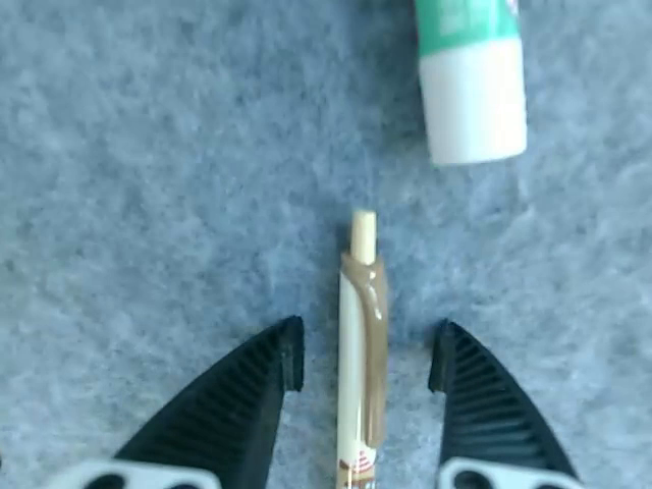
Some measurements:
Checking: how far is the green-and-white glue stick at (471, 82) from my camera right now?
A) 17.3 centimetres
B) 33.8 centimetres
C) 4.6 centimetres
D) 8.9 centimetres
D)
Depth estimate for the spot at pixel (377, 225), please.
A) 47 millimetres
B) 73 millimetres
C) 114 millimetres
C)
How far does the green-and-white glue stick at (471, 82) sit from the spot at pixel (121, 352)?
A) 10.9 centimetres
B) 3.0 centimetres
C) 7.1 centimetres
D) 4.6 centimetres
A)
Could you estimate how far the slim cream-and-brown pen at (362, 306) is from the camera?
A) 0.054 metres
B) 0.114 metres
B)
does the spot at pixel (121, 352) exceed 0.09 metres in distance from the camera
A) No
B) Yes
B)
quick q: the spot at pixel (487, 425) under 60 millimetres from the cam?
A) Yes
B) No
B)
